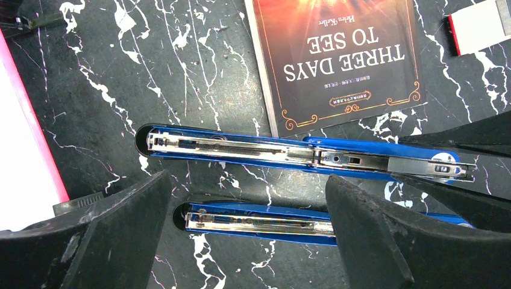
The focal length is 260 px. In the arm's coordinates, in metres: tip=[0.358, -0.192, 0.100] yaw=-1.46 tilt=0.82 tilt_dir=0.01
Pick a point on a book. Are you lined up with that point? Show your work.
Book: at (335, 45)
Going straight down, the gripper lands at: (239, 163)
Gap right in the image ≈ 0.082 m
Gap up in the image ≈ 0.098 m
Image right, in the arm's axes = (cos(yaw), sin(yaw)) = (cos(-1.46), sin(-1.46)) = (0.111, -0.994)
Image up, in the arm's axes = (-sin(yaw), cos(yaw)) = (0.994, 0.111)
Move = gap right · image right + gap up · image up = 0.082 · (0.111, -0.994) + 0.098 · (0.994, 0.111) = (0.107, -0.071) m
Target = tip + move = (0.358, -0.192) + (0.107, -0.071) = (0.465, -0.263) m
Distance to move = √(0.107² + (-0.071)²) = 0.128 m
Lined up (within 0.02 m)? 0.128 ≥ 0.02, so no
